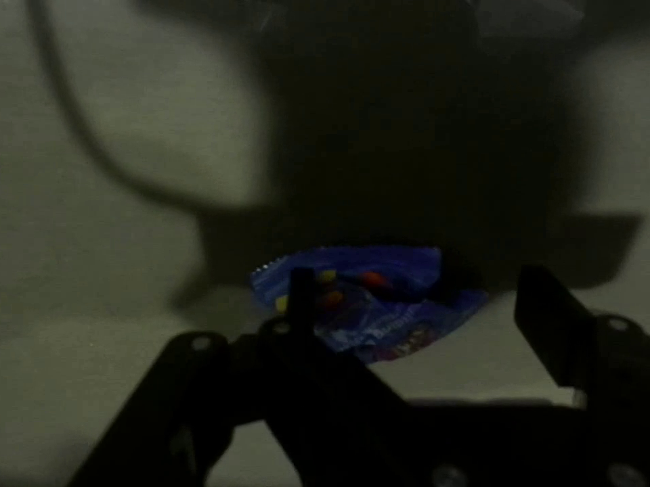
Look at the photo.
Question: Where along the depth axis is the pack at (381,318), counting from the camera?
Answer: Approx. 16.1 cm

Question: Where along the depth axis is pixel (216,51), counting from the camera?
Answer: Approx. 13.8 cm

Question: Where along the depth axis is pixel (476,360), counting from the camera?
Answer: Approx. 21.1 cm

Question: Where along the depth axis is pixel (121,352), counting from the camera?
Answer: Approx. 21.8 cm

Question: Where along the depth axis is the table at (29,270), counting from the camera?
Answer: Approx. 19.1 cm

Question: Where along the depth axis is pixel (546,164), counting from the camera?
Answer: Approx. 15.4 cm

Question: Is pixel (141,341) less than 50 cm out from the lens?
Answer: Yes

